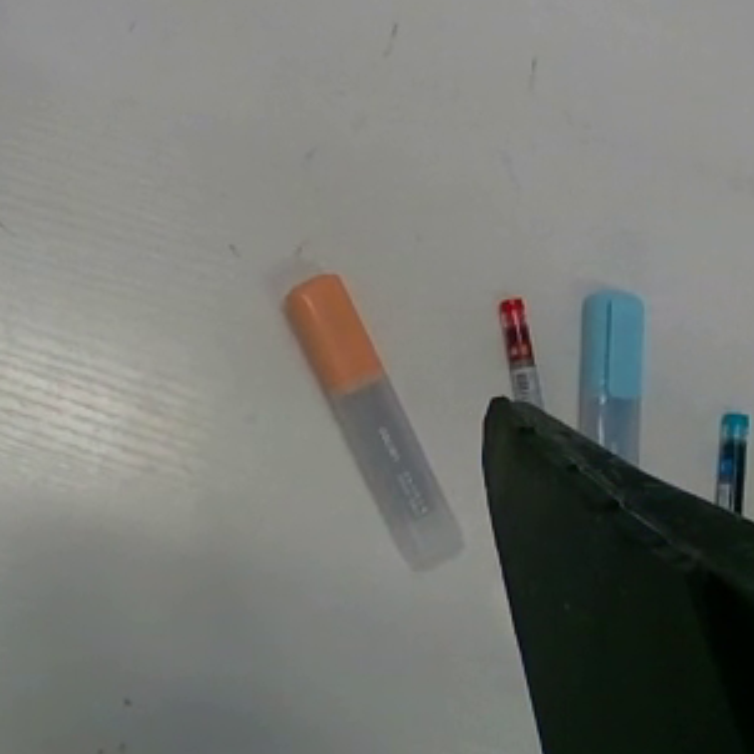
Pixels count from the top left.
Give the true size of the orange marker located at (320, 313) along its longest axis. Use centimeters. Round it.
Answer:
roughly 12cm
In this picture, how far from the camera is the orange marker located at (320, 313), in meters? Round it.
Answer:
roughly 0.37m
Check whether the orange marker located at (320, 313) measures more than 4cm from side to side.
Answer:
no
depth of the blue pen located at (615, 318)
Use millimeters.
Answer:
roughly 391mm
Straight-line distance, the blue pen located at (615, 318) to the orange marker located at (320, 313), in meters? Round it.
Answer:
roughly 0.12m
